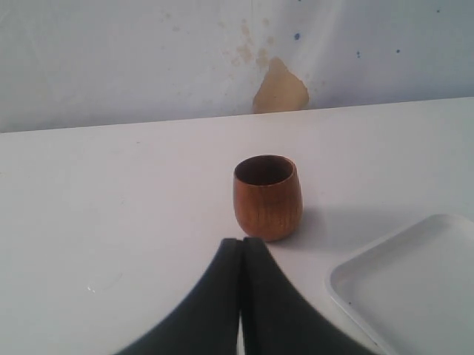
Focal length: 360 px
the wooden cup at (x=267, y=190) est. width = 7.2 centimeters.
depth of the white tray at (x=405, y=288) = 32.3 centimeters.
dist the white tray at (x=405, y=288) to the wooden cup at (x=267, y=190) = 14.8 centimeters.
